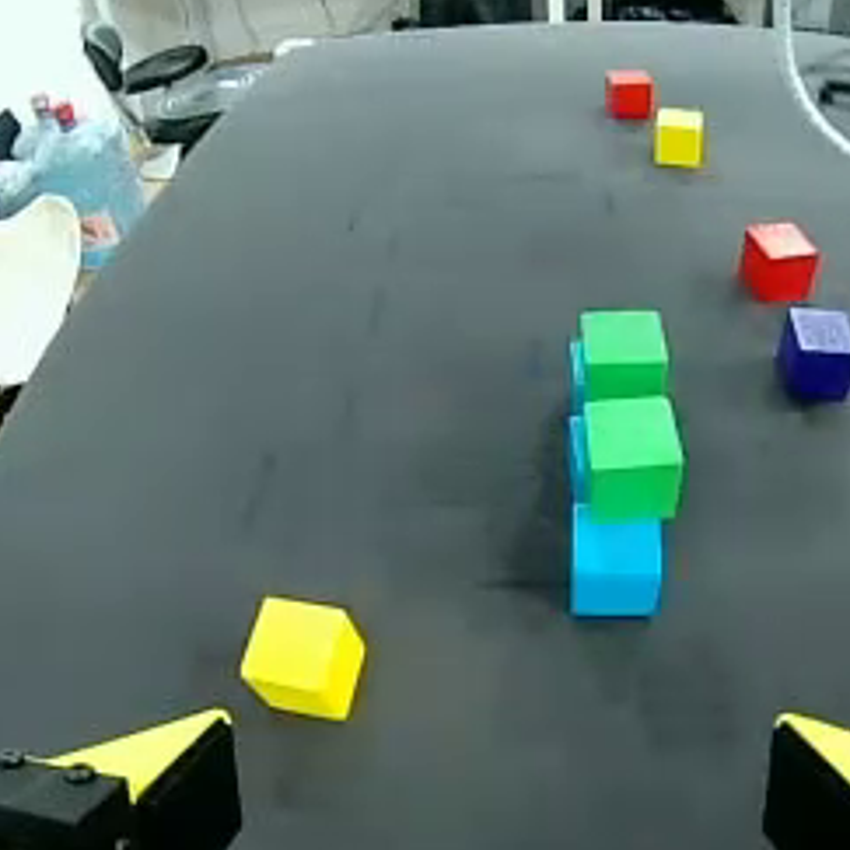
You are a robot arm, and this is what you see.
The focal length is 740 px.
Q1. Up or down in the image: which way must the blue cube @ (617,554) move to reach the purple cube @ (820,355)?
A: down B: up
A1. B

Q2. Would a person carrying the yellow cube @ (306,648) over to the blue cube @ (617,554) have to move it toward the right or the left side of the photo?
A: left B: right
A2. B

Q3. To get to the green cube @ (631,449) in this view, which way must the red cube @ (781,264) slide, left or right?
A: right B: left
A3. B

